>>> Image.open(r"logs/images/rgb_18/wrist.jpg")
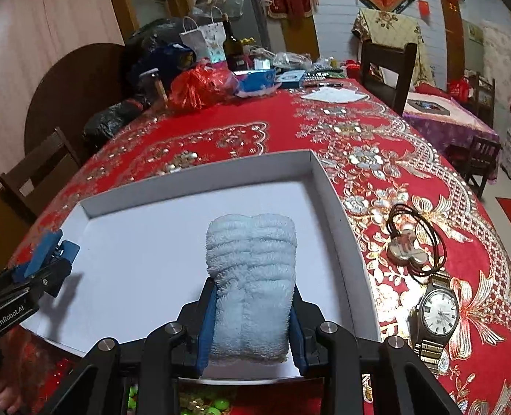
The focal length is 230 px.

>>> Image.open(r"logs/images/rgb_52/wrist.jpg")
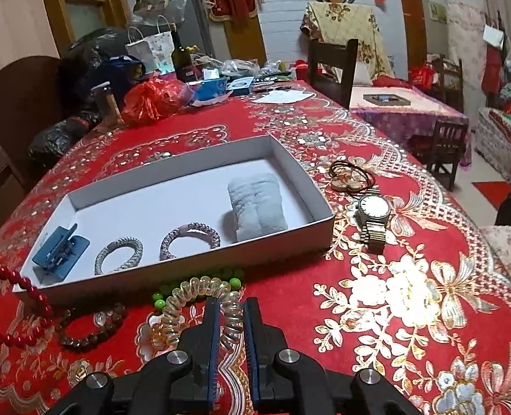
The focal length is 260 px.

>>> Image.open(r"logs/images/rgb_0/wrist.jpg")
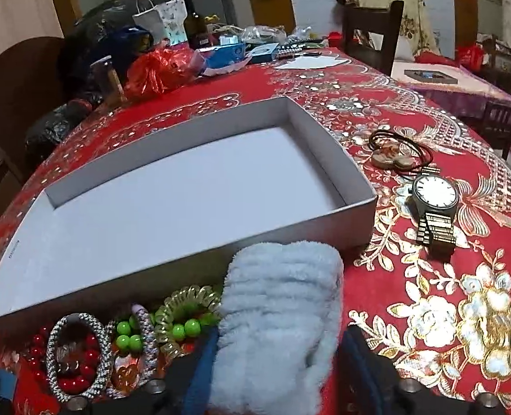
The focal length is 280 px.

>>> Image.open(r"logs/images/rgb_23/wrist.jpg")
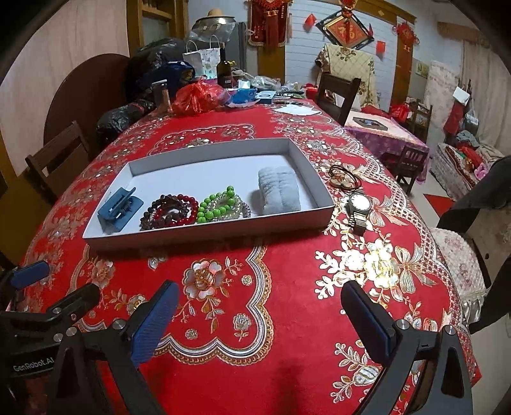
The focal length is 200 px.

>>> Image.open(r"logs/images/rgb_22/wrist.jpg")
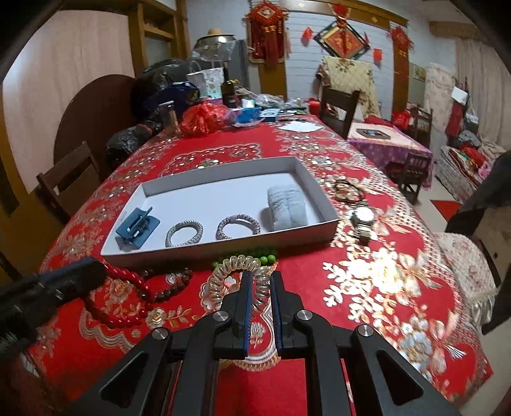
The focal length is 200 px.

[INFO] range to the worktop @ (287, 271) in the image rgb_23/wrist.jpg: 201 mm.
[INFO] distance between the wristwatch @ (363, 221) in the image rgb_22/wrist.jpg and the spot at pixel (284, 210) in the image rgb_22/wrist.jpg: 119 mm.
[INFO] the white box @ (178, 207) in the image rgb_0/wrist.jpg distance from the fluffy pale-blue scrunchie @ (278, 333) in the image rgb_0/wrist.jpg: 163 mm.
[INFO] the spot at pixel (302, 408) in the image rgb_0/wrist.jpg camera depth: 75 mm.
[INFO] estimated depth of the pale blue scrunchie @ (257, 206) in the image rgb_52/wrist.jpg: 231 mm.
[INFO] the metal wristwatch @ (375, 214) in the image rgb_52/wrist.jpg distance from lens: 240 mm.
